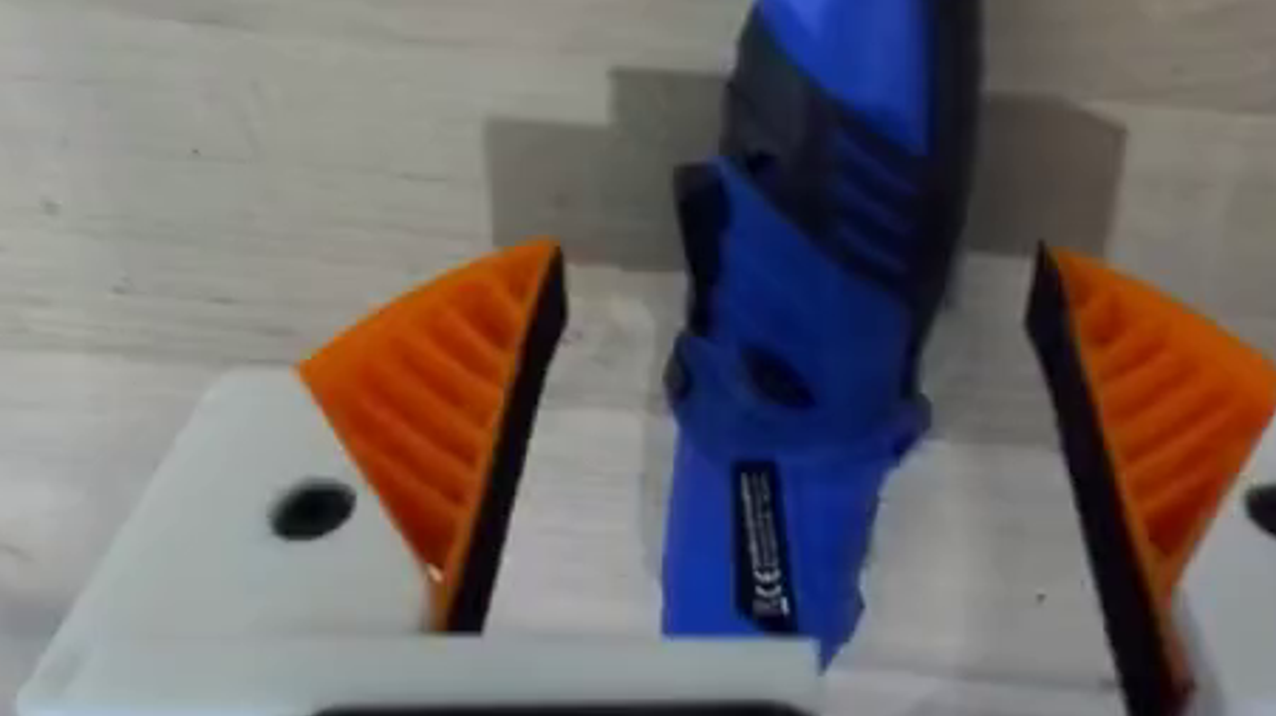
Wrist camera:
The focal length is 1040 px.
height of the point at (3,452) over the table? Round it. It's 0 inches up.
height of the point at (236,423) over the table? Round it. It's 5 inches up.
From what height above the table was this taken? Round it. The camera is at 8 inches.
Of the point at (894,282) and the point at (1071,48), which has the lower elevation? It's the point at (1071,48).
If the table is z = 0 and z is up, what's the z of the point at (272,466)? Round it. Its height is 5 inches.
